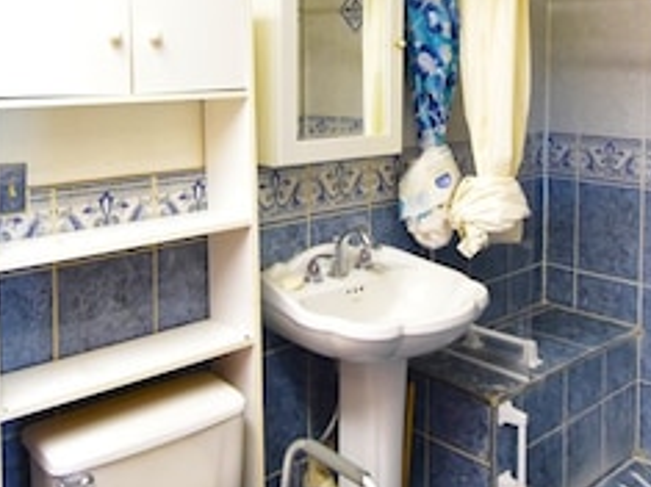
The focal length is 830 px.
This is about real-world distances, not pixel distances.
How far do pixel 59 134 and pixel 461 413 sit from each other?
1348 millimetres

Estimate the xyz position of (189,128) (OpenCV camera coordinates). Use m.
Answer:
(-0.33, -0.28, 2.00)

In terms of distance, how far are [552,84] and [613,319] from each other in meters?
0.85

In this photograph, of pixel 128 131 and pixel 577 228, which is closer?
pixel 128 131

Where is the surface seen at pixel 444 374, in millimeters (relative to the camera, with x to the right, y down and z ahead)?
(345, 376, 2443)

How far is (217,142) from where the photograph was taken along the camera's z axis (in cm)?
198

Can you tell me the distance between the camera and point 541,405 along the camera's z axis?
96.8 inches

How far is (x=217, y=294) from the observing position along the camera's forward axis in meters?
2.08

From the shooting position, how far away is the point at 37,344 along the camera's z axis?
1817mm

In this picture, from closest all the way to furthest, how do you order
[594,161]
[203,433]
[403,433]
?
[203,433] → [403,433] → [594,161]

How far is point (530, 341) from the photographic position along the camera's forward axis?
101 inches

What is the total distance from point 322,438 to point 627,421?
1.11m

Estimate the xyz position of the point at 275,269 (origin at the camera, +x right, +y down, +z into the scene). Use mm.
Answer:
(-131, 64, 2176)

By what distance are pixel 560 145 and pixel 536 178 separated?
15 cm

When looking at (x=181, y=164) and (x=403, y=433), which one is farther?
(x=403, y=433)

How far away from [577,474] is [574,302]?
608 millimetres

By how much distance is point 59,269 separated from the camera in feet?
6.01

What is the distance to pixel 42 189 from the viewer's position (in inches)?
70.2

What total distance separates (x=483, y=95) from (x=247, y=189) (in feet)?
2.61

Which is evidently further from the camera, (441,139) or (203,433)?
(441,139)

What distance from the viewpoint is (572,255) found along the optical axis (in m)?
2.96

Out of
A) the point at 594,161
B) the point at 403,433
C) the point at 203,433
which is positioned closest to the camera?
the point at 203,433

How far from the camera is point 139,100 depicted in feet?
5.60
